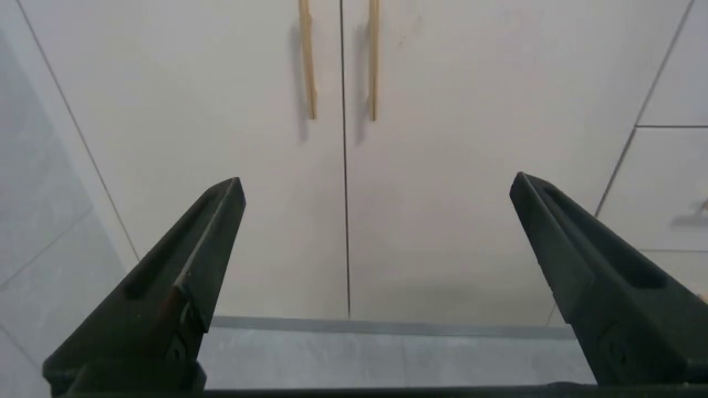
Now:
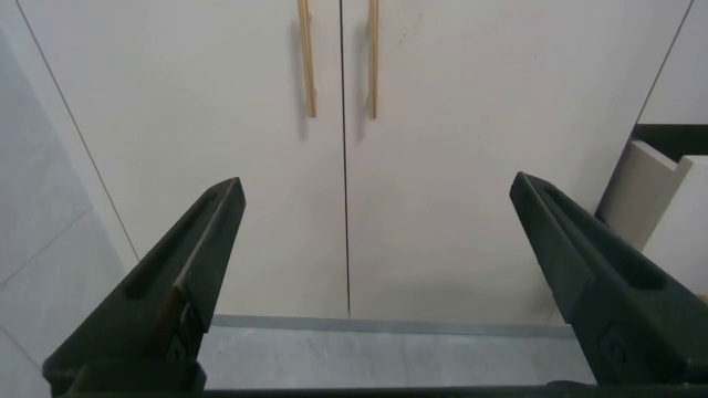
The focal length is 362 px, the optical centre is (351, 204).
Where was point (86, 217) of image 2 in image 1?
[87, 218]
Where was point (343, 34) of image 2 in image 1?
[343, 37]
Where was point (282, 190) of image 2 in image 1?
[282, 192]
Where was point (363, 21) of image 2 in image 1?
[363, 24]
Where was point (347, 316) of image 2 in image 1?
[347, 318]
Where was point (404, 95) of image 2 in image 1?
[404, 97]
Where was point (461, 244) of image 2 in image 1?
[461, 246]
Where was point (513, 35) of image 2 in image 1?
[513, 38]
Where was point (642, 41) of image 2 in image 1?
[642, 43]
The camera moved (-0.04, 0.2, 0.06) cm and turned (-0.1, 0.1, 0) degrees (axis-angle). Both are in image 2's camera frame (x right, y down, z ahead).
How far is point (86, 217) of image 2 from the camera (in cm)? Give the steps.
Match in image 1: (87, 218)
Lens distortion: small
With the camera's turn undone = (87, 218) rotated by (0.1, -0.1, 0) degrees = (86, 217)
Disparity in x = 86 - 86 = 0 px, too small to triangulate
Depth by eye ≈ 60.1 cm
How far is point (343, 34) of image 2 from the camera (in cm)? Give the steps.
Match in image 1: (343, 37)
Lens distortion: small
With the camera's turn undone = (343, 37) rotated by (0.1, -0.1, 0) degrees = (342, 36)
Disparity in y = 36 - 34 = 2 px, too small to triangulate
Depth by eye ≈ 44.3 cm
